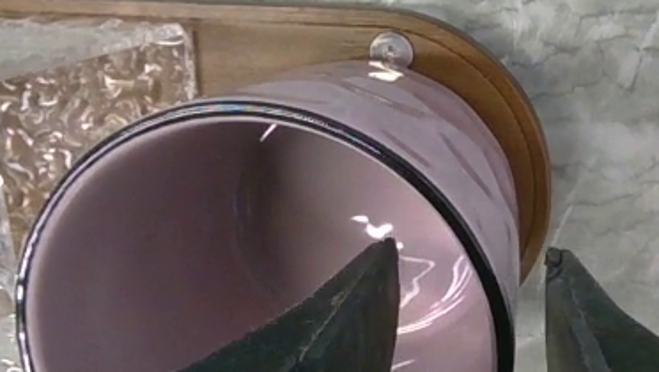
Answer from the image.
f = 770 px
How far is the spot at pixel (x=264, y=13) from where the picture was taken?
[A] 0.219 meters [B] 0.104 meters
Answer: A
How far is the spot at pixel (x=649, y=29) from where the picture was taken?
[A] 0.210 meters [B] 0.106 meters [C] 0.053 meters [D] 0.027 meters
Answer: A
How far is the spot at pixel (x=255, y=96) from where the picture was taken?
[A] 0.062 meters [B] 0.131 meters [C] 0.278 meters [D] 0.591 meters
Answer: B
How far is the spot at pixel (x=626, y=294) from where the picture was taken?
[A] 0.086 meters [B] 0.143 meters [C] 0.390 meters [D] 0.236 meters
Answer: D
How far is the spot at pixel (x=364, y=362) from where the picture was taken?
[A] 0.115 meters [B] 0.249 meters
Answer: A
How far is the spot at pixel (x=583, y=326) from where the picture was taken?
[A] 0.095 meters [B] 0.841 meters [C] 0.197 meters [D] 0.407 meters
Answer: A
